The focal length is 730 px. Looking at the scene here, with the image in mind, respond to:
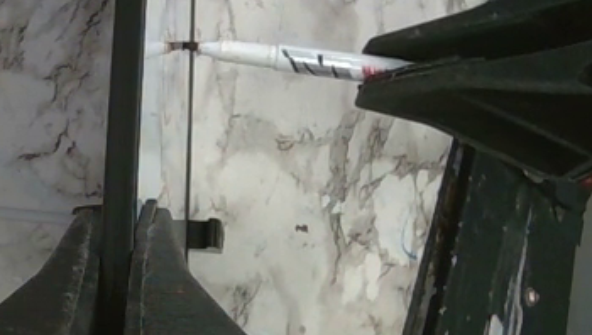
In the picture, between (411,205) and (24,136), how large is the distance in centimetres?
25.8

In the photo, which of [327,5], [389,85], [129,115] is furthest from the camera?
[327,5]

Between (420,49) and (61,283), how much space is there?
0.195 meters

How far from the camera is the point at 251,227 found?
38.4 centimetres

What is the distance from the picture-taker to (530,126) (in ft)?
0.883

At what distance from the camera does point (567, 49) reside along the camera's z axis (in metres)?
0.240

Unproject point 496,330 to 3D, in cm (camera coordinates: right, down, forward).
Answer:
(12.4, 10.4, 50.6)

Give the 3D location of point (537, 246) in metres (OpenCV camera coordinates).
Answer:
(0.165, 0.054, 0.557)

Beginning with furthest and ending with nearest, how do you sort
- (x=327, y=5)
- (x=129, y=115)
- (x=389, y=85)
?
(x=327, y=5)
(x=389, y=85)
(x=129, y=115)

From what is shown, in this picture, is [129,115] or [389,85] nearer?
[129,115]

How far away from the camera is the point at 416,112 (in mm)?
279

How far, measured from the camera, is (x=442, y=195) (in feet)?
1.648

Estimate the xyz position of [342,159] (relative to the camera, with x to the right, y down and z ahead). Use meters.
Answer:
(0.025, -0.005, 0.443)

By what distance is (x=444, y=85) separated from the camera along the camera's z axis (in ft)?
0.853

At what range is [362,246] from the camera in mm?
440

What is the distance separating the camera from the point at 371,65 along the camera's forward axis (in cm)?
27.4

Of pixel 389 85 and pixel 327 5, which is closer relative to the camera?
pixel 389 85

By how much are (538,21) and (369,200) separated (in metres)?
0.214

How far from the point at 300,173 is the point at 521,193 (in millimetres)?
210

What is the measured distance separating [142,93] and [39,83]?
210 mm

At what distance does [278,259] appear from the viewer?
1.287ft

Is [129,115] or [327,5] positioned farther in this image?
[327,5]

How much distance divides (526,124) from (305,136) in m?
0.173
